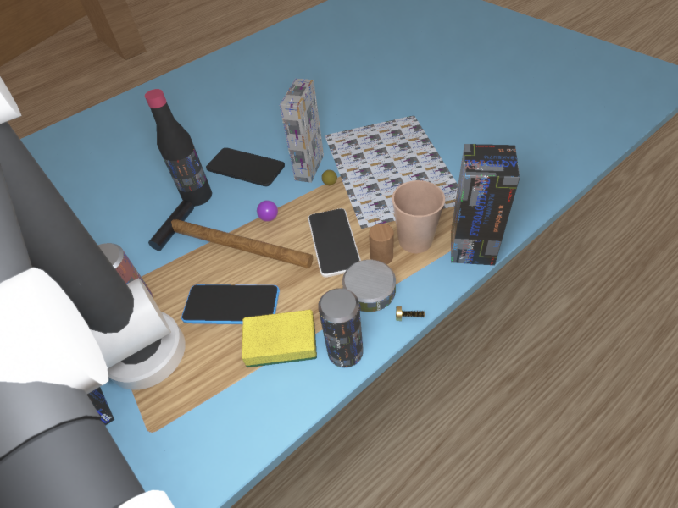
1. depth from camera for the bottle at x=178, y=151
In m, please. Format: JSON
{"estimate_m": 0.833}
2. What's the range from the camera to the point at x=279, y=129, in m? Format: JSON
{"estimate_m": 1.073}
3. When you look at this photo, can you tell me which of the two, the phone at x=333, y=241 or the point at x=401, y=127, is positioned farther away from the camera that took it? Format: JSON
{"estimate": "point at x=401, y=127"}
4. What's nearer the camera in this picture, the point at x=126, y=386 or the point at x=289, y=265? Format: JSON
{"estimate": "point at x=126, y=386"}
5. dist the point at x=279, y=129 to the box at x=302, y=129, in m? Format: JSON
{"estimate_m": 0.240}
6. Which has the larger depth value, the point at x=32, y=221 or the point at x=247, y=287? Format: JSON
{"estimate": "point at x=247, y=287"}
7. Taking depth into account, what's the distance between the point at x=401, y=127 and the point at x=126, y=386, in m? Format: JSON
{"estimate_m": 0.743}
